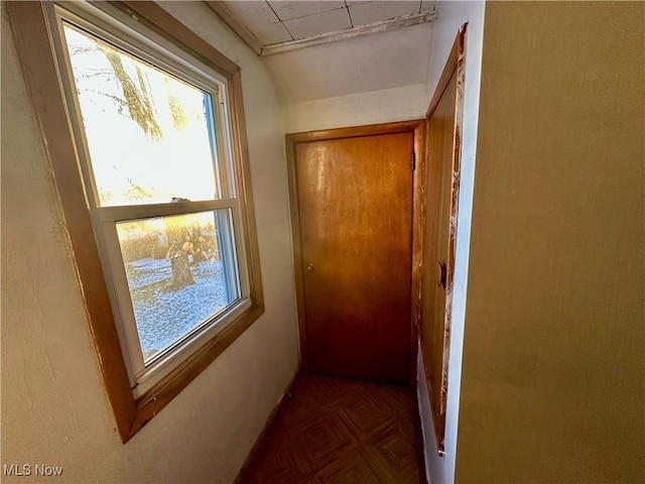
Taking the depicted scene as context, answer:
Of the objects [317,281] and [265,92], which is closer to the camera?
[265,92]

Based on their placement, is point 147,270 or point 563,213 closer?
point 563,213

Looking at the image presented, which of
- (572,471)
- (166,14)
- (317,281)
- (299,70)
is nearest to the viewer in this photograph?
(572,471)

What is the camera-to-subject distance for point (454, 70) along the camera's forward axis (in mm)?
708

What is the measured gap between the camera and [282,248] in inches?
68.3

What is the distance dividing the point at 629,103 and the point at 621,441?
744 mm

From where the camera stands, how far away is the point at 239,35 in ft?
4.00

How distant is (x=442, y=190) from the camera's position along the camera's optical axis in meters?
0.88

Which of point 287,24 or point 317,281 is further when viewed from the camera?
point 317,281

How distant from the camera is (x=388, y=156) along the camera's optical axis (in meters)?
1.58

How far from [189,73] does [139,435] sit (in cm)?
135

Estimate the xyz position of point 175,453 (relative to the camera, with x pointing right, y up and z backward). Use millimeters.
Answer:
(-544, -783, -898)

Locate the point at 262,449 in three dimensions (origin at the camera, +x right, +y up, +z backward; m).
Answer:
(-0.35, -1.20, -1.41)

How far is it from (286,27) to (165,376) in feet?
5.38

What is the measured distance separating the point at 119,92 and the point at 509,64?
1085 millimetres

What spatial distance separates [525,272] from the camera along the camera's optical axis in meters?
0.53

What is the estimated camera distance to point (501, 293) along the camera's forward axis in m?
0.55

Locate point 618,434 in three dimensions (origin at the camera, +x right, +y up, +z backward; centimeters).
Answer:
(69, -45, -56)

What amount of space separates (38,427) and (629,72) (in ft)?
4.68

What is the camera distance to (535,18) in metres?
0.45

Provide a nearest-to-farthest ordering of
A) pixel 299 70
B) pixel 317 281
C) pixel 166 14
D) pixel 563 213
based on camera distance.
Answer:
pixel 563 213
pixel 166 14
pixel 299 70
pixel 317 281

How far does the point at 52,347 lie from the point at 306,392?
64.3 inches

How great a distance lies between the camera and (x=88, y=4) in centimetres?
66
